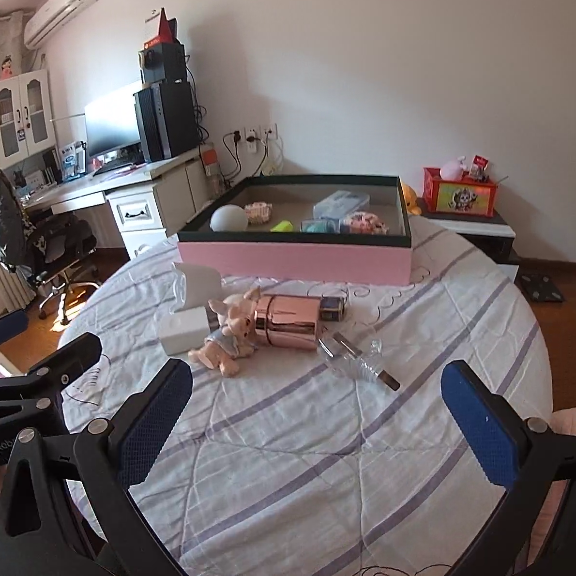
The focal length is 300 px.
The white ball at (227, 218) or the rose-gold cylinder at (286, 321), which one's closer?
rose-gold cylinder
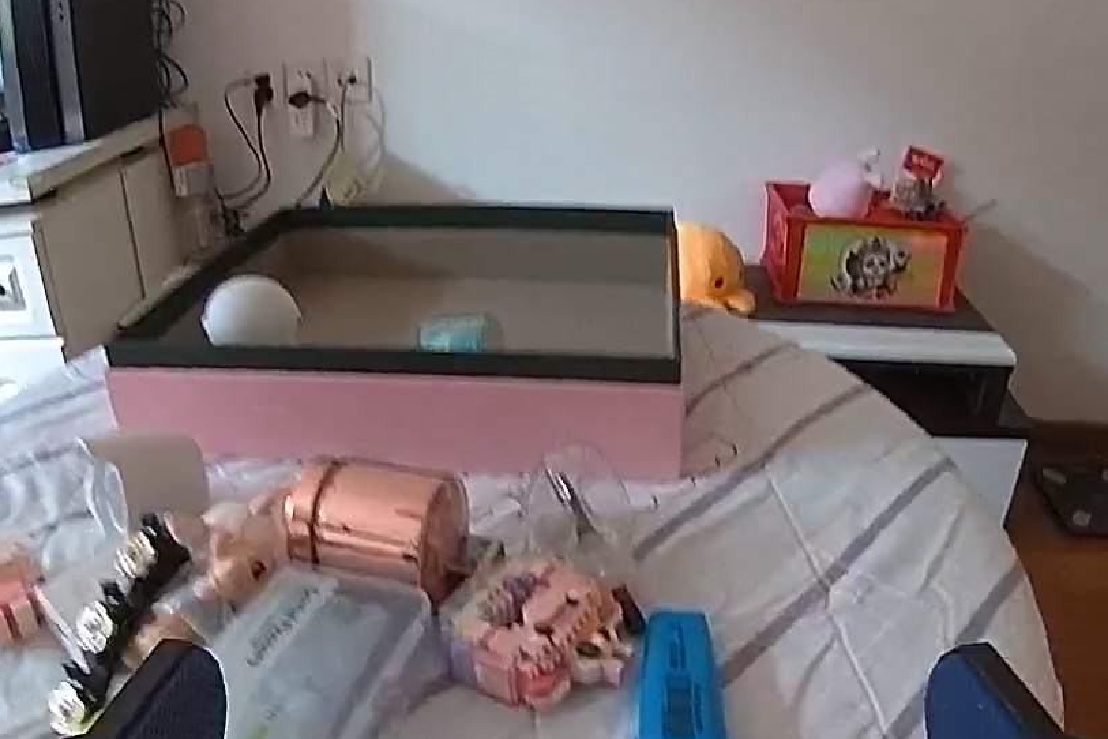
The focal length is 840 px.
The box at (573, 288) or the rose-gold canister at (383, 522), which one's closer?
rose-gold canister
